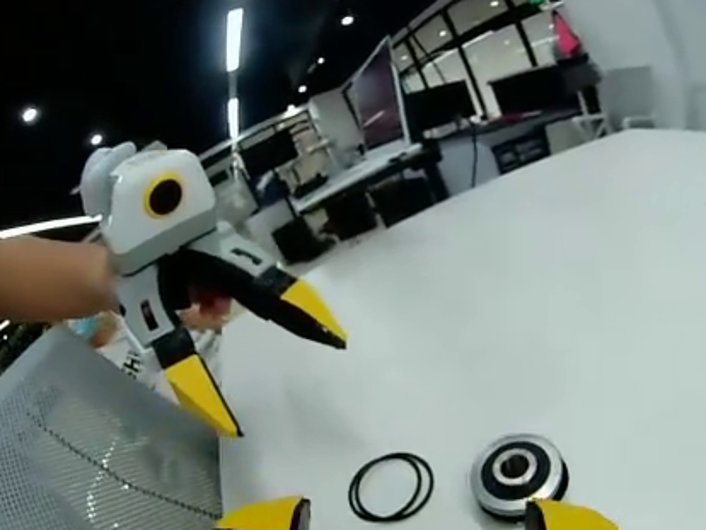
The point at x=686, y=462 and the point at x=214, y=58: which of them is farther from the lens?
The point at x=214, y=58
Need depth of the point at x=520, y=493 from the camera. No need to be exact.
111 mm
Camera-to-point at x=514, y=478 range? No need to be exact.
119 mm
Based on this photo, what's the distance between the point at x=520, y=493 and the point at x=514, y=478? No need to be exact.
8 mm
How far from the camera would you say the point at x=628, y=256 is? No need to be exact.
251 mm
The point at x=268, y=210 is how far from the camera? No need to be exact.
3379 mm
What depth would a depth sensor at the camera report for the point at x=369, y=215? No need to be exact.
2979 mm
